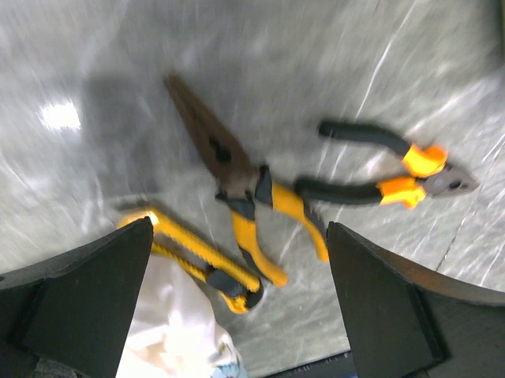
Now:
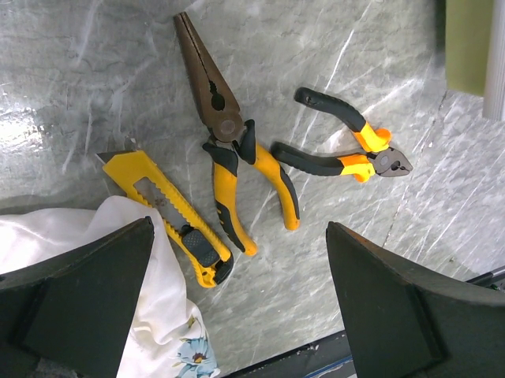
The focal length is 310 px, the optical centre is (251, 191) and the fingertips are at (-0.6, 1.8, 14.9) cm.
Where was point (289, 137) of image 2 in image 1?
[316, 170]
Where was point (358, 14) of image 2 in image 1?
[396, 23]
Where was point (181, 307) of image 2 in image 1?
[210, 337]
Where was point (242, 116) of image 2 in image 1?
[255, 161]
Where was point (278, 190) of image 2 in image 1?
[304, 225]
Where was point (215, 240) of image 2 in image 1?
[241, 274]
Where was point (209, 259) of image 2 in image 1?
[236, 291]
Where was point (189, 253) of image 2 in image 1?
[215, 288]
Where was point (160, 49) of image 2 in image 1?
[156, 112]
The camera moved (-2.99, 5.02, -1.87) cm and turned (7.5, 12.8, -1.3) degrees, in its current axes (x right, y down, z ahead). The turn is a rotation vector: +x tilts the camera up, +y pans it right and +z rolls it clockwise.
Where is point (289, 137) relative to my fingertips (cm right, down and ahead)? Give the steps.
Same point in image 1: (316, 170)
Lens distortion: small
Corrected for the turn = (316, 170) rotated by (-7.5, -12.8, 1.3) degrees = (246, 211)
Parallax in y = 211 - 137 = 74 px
Pixels from centre = 211 - 191 = 20 px
Depth = (focal length * move down - pixels from centre * move ahead) / parallax = (310 * 5.02 - 20 * (-1.87)) / 74 = (1556.2 - (-37.4)) / 74 = 1593.6 / 74 = 21.5 cm
Right of the camera = (x - centre x) * depth / focal length = (289 - 251) * 21.5 / 310 = 2.6 cm
Down from the camera = (y - centre y) * depth / focal length = (137 - 191) * 21.5 / 310 = -3.7 cm
Offset = (right, down, depth) - fingertips = (2.6, -3.7, 21.5) - (-0.6, 1.8, 14.9) = (3.2, -5.5, 6.6) cm
Would the fingertips close on that exact spot? no
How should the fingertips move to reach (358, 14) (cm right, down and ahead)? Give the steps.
Same point in image 1: (396, 23)
Lens distortion: small
Corrected for the turn = (396, 23) rotated by (-7.5, -12.8, 1.3) degrees = (316, 84)
Parallax in y = 84 - 14 = 70 px
Pixels from centre = 84 - 191 = -107 px
Depth = (focal length * move down - pixels from centre * move ahead) / parallax = (310 * 5.02 - (-107) * (-1.87)) / 70 = (1556.2 - 200.09) / 70 = 1356.11 / 70 = 19.4 cm
Right of the camera ~ 6.8 cm
Down from the camera ~ -11.2 cm
Offset = (right, down, depth) - fingertips = (6.8, -11.2, 19.4) - (-0.6, 1.8, 14.9) = (7.4, -13.0, 4.5) cm
Would the fingertips close on that exact spot? no
